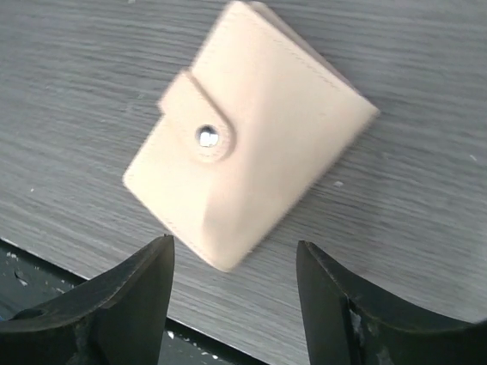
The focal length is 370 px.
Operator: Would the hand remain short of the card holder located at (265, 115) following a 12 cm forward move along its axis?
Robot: No
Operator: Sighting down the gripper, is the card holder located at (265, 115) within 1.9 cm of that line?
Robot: No
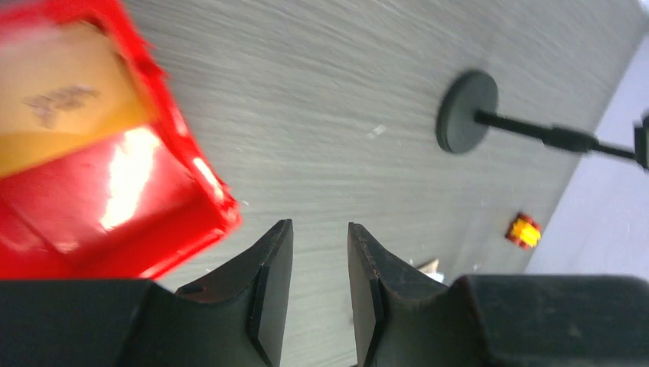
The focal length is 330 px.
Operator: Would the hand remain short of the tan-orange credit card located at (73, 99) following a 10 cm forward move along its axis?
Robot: No
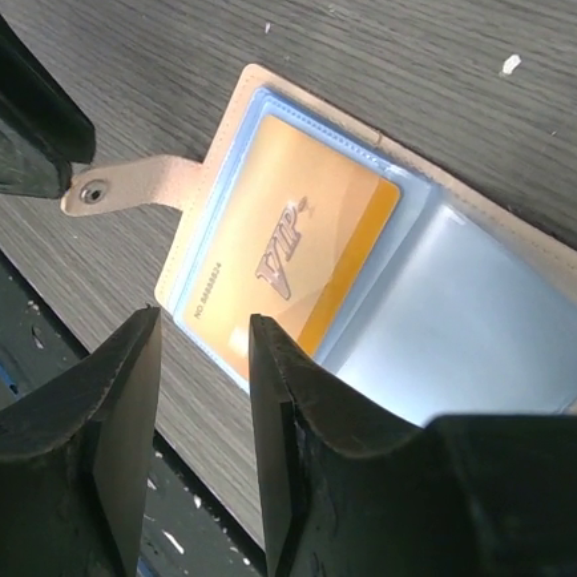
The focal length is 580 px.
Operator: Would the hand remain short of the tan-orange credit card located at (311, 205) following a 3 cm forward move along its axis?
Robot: Yes
